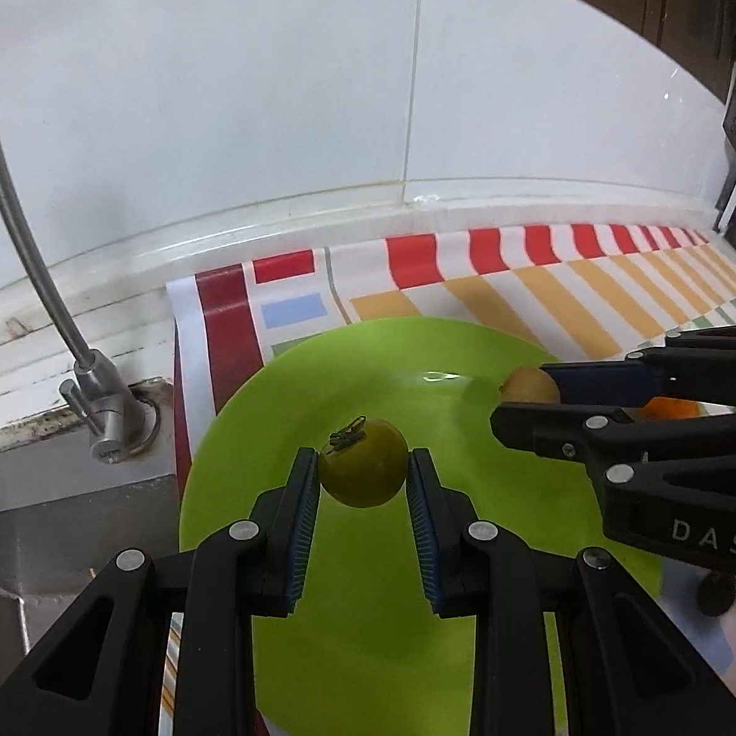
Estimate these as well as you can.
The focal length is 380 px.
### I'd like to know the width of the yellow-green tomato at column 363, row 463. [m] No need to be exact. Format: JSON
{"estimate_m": 0.03}

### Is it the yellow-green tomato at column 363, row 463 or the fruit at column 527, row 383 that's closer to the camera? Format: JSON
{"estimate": "yellow-green tomato"}

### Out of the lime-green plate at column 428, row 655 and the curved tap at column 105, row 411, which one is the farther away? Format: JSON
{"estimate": "curved tap"}

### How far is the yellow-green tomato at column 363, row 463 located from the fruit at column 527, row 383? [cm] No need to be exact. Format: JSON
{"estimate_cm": 8}

